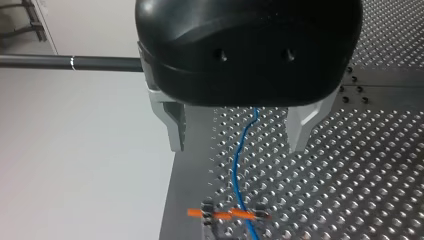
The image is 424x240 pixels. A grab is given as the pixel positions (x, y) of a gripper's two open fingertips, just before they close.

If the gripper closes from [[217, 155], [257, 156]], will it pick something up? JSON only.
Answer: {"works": false, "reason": "off_balance"}

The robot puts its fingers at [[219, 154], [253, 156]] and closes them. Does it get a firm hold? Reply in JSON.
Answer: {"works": false, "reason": "off_balance"}

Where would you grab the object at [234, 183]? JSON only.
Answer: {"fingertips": [[227, 195], [245, 191]]}

